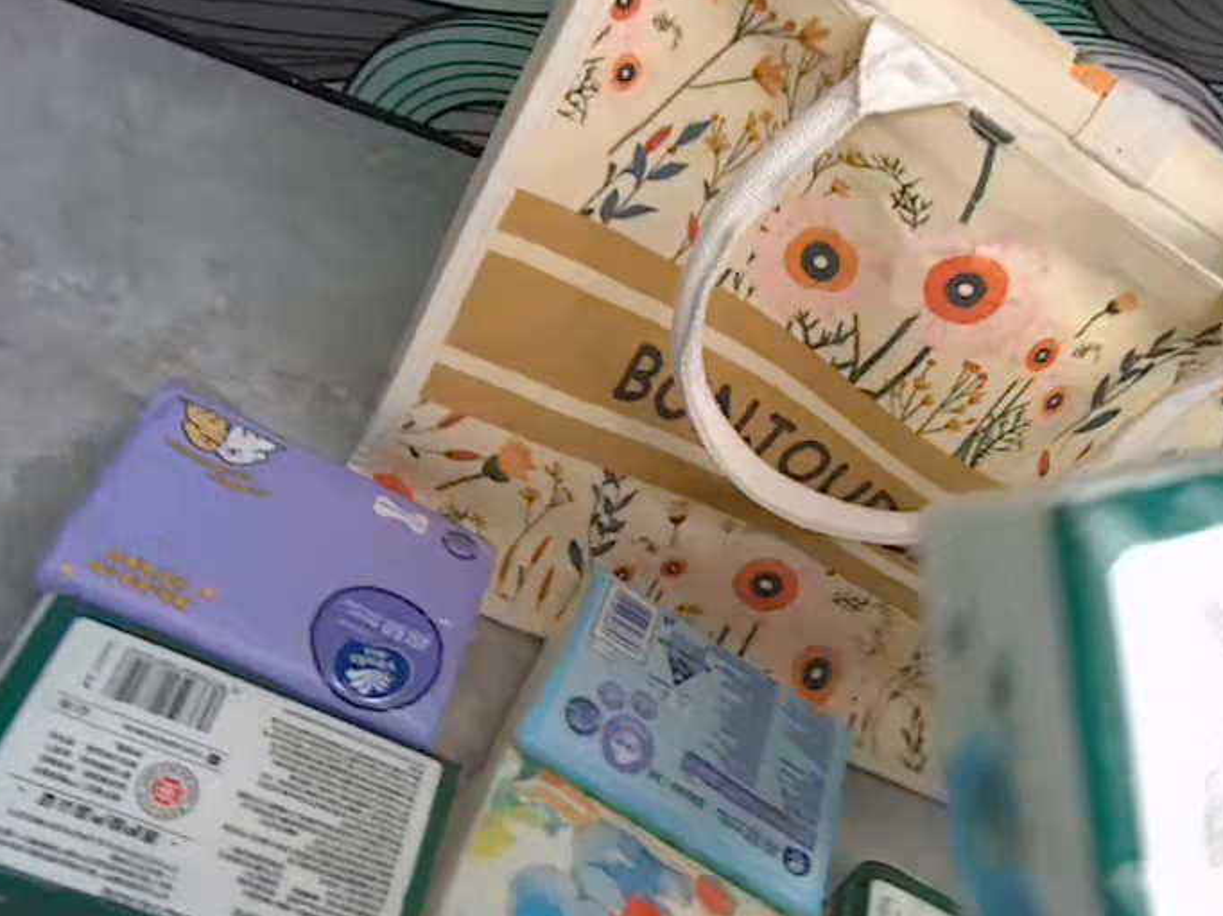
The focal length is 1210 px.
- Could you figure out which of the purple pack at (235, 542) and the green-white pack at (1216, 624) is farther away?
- the purple pack
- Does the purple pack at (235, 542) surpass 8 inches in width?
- no
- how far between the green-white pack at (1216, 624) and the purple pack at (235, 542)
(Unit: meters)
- 0.34 meters
